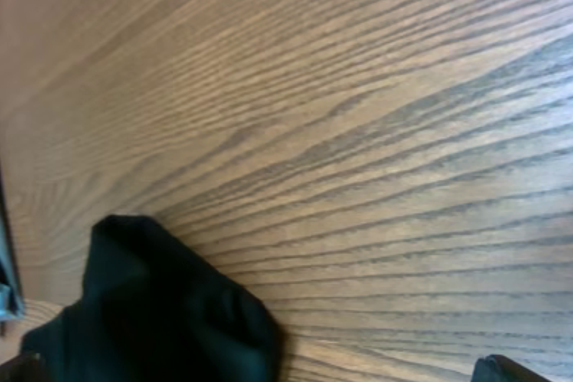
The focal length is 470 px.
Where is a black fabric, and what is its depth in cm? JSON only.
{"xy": [160, 351], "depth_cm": 24.7}
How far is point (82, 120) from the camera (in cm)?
39.3
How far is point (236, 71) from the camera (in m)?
0.261
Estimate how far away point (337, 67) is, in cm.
21.5
